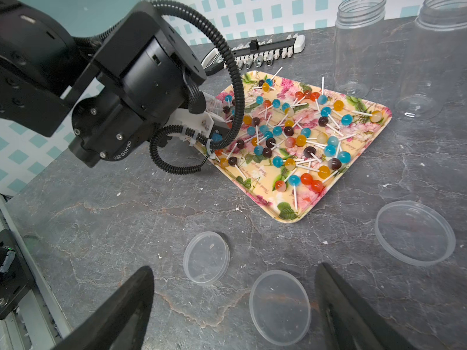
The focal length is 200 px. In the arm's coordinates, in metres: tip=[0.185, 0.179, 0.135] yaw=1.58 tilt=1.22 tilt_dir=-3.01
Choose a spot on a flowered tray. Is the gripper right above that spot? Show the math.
Flowered tray: pixel (288, 212)
Going straight down, the gripper lands at: (276, 319)
Gap right in the picture ≈ 0.030 m
Gap up in the picture ≈ 0.098 m
Picture right, in the arm's axes = (cos(yaw), sin(yaw)) = (cos(1.58), sin(1.58)) = (-0.009, 1.000)
Picture up, in the arm's axes = (-sin(yaw), cos(yaw)) = (-1.000, -0.009)
Move = gap right × picture right + gap up × picture up = 0.030 × (-0.009, 1.000) + 0.098 × (-1.000, -0.009) = (-0.098, 0.029) m
Target = tip + move = (0.185, 0.179) + (-0.098, 0.029) = (0.087, 0.208) m
Length of the move = √((-0.098)² + 0.029²) = 0.102 m
Lined up (within 0.02 m)? 0.102 ≥ 0.02, so no
